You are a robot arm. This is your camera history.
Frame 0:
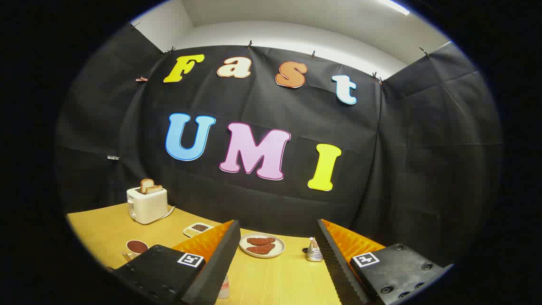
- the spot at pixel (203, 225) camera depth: 66.3 cm
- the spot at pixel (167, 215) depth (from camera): 64.3 cm
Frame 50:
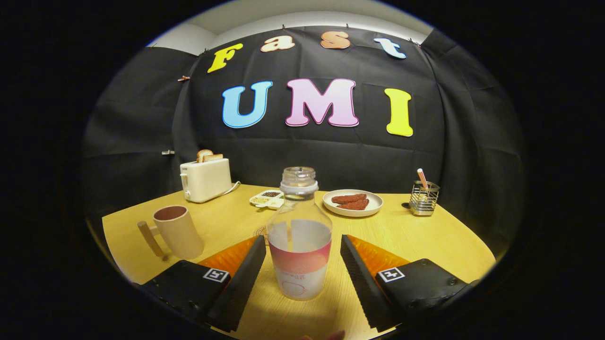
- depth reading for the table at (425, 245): 23.9 cm
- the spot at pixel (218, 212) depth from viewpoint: 43.0 cm
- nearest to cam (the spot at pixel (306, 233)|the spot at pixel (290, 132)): the spot at pixel (306, 233)
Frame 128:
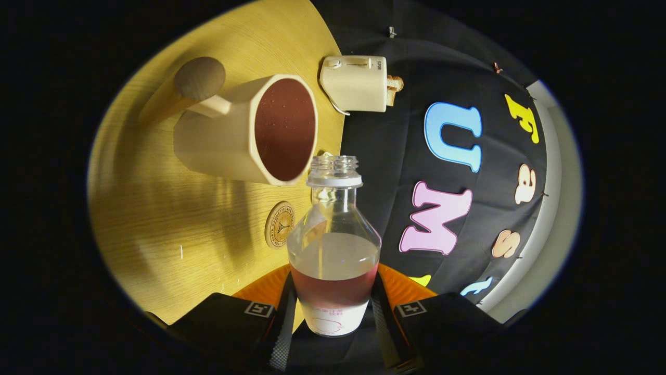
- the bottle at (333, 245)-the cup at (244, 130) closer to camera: the cup
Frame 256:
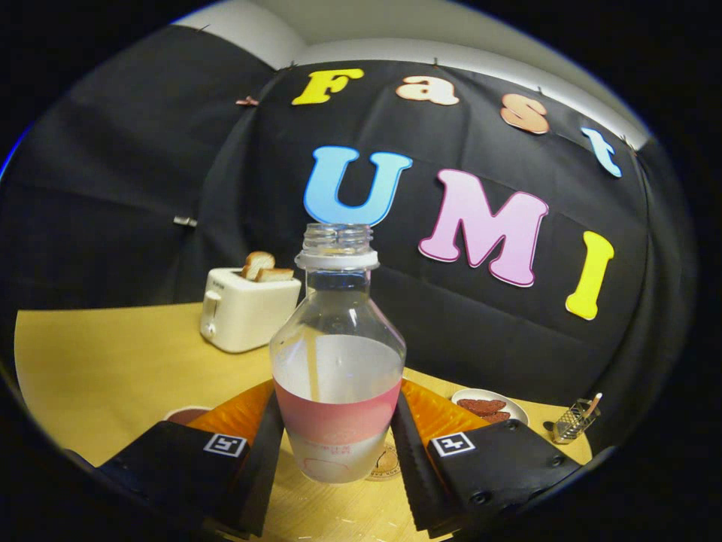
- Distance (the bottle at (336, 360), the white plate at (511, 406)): 58.2 cm
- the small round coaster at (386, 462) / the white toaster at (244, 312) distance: 38.2 cm
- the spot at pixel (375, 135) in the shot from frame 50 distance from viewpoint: 66.2 cm
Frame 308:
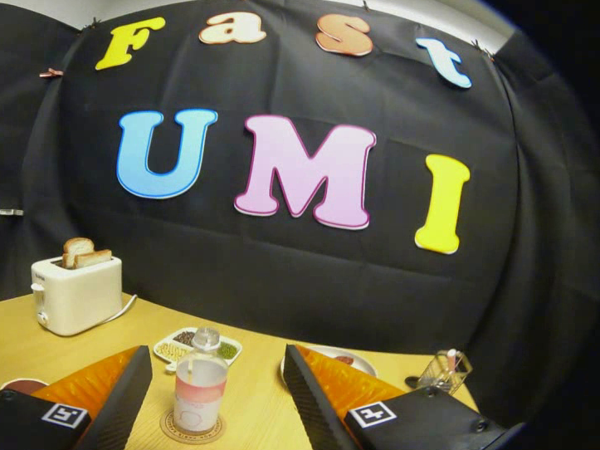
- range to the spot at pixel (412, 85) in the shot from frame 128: 57.3 cm
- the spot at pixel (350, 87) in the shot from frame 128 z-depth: 32.6 cm
